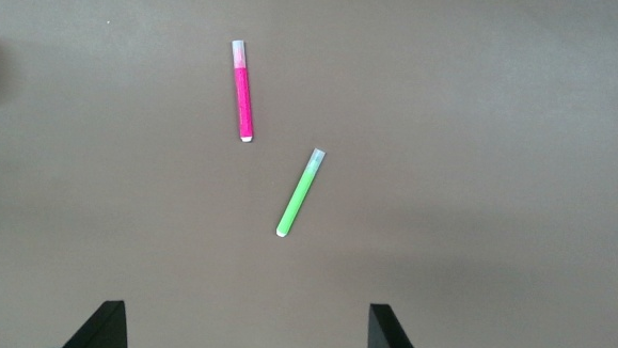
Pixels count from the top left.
For the fingers to line up with the pink pen @ (237, 45), the hand should shift 4.0cm left.
The remaining forward travel before the fingers are even with the pink pen @ (237, 45) is 39.6cm.
